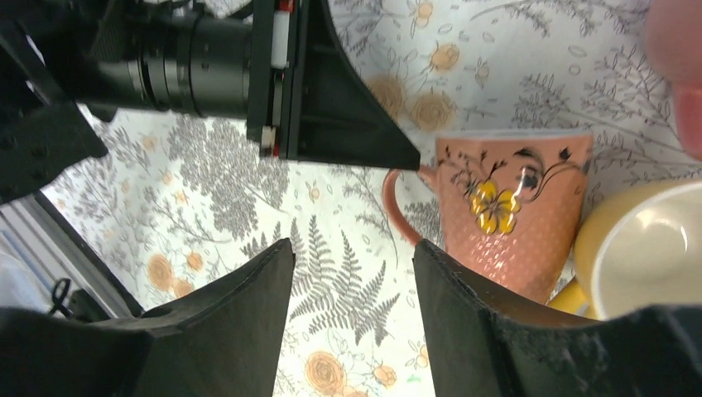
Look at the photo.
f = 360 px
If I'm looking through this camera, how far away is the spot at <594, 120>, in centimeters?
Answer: 22.2
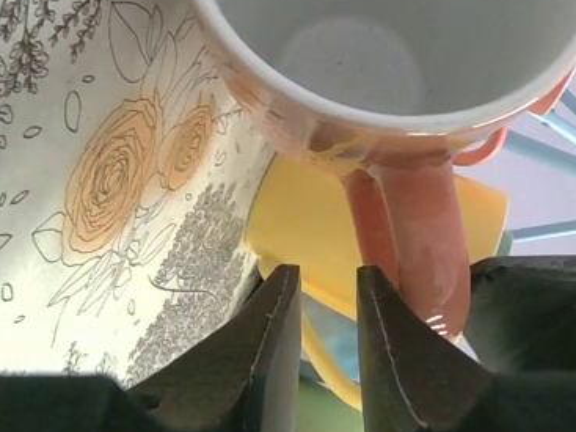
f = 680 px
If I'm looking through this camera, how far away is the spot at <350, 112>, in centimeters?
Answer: 11.0
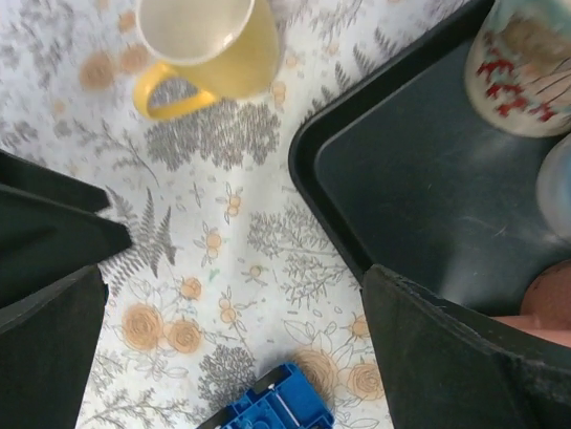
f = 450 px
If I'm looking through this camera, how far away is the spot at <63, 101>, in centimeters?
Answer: 41.4
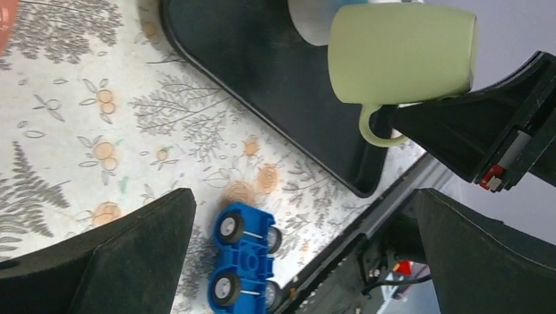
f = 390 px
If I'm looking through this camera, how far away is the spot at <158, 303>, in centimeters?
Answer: 11.9
